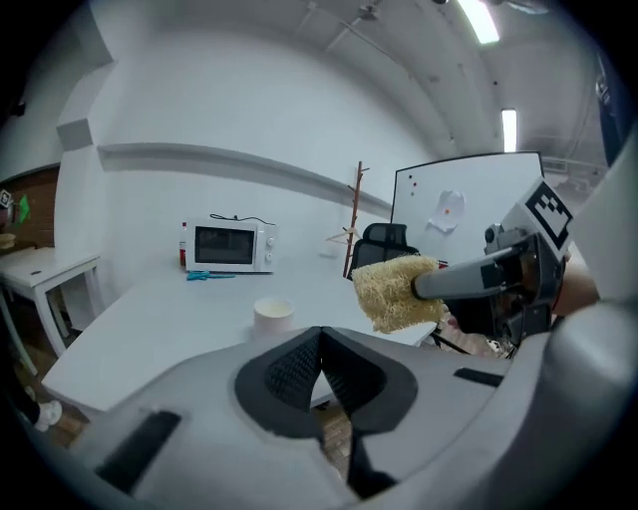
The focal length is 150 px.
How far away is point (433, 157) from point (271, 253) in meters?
3.331

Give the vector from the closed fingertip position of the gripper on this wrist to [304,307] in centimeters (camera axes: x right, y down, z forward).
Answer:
(-5.3, 12.5, 36.8)

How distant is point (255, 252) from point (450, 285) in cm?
70.0

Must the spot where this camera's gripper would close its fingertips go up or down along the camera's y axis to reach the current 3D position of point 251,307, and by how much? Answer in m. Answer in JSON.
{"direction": "down", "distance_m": 0.112}

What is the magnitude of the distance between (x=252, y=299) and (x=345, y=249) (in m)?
1.237

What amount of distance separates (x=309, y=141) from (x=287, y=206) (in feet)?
1.835

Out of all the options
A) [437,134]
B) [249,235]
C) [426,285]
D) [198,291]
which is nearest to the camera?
[426,285]

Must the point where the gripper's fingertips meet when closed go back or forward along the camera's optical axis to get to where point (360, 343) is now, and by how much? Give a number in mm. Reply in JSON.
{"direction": "back", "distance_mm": 28}

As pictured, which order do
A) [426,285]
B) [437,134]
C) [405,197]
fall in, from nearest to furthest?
[426,285] < [405,197] < [437,134]

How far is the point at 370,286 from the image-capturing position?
0.135m

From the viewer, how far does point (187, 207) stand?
2.685 feet

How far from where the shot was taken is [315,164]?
110.5 centimetres

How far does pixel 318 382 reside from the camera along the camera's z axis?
8.24 inches

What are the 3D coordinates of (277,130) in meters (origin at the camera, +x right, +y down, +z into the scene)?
(-0.297, -0.896, 0.904)

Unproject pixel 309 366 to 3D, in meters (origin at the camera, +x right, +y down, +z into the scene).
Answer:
(-0.006, 0.075, 0.086)

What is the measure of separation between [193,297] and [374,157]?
1.841 m

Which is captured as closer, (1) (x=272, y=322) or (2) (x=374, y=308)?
(2) (x=374, y=308)

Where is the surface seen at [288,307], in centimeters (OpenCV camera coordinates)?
(-6.2, 11.3, 30.1)

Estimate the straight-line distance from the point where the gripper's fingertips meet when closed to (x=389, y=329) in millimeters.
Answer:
67

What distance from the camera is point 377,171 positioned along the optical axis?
1460 mm

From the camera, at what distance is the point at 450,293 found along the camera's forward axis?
101mm

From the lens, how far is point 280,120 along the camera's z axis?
35.08 inches

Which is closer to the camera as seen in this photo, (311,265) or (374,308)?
(374,308)

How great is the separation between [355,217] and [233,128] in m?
1.160

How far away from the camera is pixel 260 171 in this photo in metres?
1.031

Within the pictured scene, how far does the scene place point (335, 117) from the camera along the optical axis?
3.602ft

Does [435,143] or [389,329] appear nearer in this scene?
[389,329]
